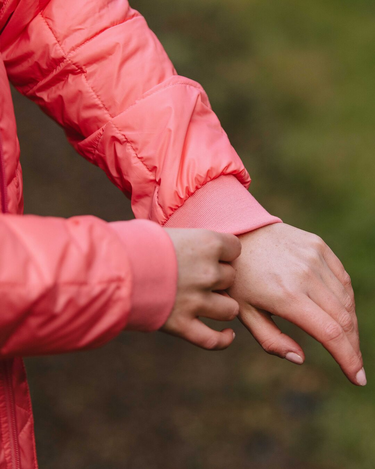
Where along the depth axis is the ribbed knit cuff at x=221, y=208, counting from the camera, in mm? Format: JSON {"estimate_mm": 646}
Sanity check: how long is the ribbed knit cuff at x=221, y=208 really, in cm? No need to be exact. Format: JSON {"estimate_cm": 10}
